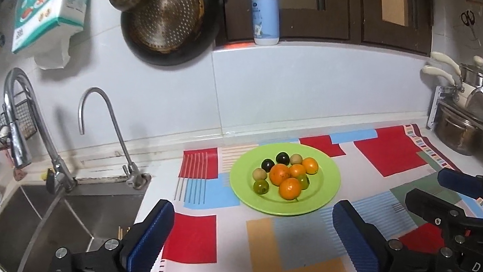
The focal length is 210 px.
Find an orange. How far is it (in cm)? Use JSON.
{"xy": [290, 188], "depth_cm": 34.1}
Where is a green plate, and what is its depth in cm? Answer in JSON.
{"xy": [323, 187], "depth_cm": 36.6}
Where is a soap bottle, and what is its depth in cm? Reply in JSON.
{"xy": [266, 23], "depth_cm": 39.1}
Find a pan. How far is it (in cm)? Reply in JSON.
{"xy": [174, 28], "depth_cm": 33.1}
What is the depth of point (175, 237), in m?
0.287
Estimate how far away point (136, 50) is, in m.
0.350
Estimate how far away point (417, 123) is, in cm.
54.2
